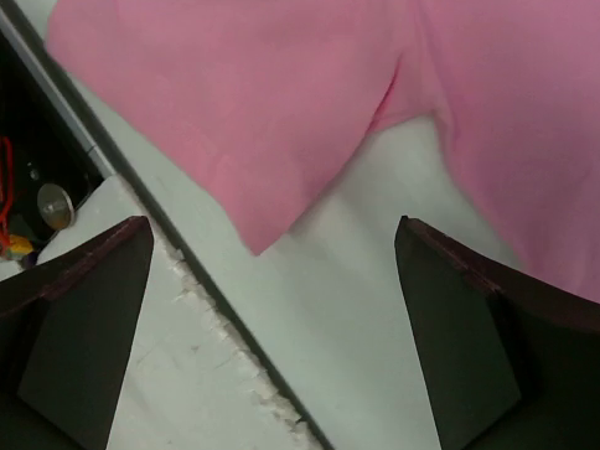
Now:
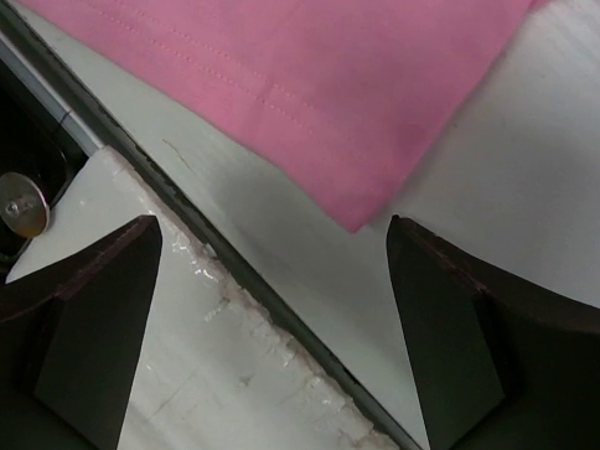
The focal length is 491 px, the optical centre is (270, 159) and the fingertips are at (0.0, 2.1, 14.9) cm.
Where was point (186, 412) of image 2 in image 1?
[154, 368]
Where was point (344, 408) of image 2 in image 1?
[258, 375]
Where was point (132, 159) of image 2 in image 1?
[133, 184]
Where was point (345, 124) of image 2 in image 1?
[263, 185]
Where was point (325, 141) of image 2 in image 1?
[250, 195]
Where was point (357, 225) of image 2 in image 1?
[261, 251]
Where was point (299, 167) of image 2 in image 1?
[233, 208]
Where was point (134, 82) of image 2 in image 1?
[138, 135]
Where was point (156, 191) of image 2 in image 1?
[148, 209]
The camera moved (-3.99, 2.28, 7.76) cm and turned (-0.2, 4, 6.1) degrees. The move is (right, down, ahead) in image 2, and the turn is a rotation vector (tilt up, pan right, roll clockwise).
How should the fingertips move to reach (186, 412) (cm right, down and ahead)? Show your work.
Same point in image 1: (154, 368)
Lens distortion: small
Without the rotation = (154, 368) rotated by (0.2, -4, -6.1) degrees = (141, 383)
Disparity in x = 141 - 186 = -45 px
Pixels from centre = 141 - 270 = -129 px
Depth = (focal length × move right - pixels from centre × move ahead) / disparity = (491 × (-3.99) - (-129) × 7.76) / (-45) = (-1959.09 - (-1001.04)) / (-45) = -958.05 / (-45) = 21.3 cm
Right of the camera = (x - centre x) × depth / focal length = (186 - 270) × 21.3 / 491 = -3.6 cm
Down from the camera = (y - centre y) × depth / focal length = (412 - 159) × 21.3 / 491 = 11.0 cm
From the fingertips = (right, down, depth) - fingertips = (-3.6, 11.0, 21.3) - (0.0, 2.1, 14.9) = (-3.6, 8.9, 6.4) cm
Between the fingers? no
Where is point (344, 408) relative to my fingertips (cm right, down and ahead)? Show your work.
Same point in image 1: (258, 375)
Lens distortion: small
Without the rotation = (258, 375) rotated by (0.2, -4, -6.1) degrees = (247, 375)
Disparity in x = 247 - 344 = -97 px
Pixels from centre = 247 - 270 = -23 px
Depth = (focal length × move right - pixels from centre × move ahead) / disparity = (491 × (-3.99) - (-23) × 7.76) / (-97) = (-1959.09 - (-178.48)) / (-97) = -1780.61 / (-97) = 18.4 cm
Right of the camera ≈ 2.8 cm
Down from the camera ≈ 9.5 cm
From the fingertips = (right, down, depth) - fingertips = (2.8, 9.5, 18.4) - (0.0, 2.1, 14.9) = (2.8, 7.4, 3.5) cm
Between the fingers? no
